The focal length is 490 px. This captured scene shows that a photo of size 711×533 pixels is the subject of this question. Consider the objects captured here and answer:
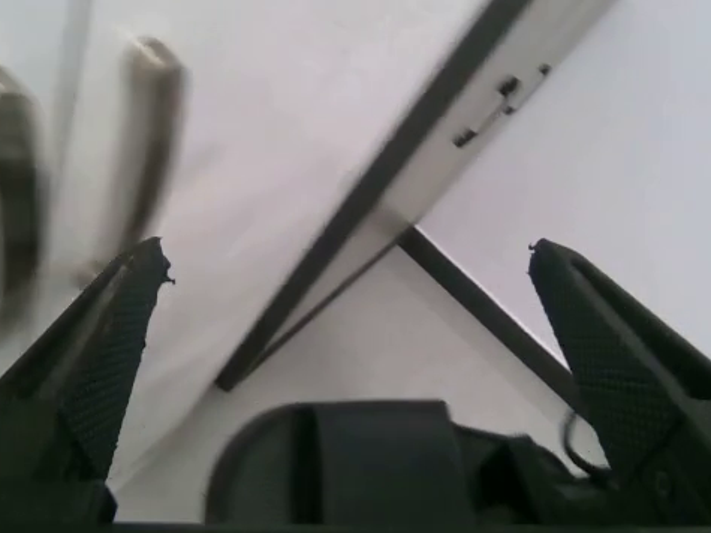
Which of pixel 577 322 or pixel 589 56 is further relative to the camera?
pixel 589 56

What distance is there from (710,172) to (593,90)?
290mm

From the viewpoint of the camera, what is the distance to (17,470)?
63mm

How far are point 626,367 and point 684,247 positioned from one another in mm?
1243

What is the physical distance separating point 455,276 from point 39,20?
1360mm

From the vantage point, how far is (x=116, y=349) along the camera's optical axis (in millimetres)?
99

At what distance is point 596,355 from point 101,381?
10.2 centimetres

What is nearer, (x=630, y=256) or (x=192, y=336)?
(x=192, y=336)

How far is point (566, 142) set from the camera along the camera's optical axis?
1153 millimetres

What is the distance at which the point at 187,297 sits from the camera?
1.088 feet

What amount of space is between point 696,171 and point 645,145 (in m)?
0.11

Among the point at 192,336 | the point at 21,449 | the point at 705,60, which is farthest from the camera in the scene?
the point at 705,60

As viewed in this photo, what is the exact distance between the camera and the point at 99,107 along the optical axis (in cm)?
15.7

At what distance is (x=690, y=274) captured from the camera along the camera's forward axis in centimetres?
113.5

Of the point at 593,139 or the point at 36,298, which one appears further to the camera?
the point at 593,139

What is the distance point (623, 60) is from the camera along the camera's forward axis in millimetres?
1043

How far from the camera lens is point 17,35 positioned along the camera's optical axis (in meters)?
0.12

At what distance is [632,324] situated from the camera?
104 millimetres

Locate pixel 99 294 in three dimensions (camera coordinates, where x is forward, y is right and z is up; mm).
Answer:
(102, -57, -6)

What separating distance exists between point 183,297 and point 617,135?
108.3 cm

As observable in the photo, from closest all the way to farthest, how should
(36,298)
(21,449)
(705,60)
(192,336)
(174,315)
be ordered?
(21,449)
(36,298)
(174,315)
(192,336)
(705,60)

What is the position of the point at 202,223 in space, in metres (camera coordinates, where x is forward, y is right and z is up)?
(0.279, -0.091, 0.025)

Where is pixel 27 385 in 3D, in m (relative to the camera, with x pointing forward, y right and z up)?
(0.080, -0.058, -0.021)
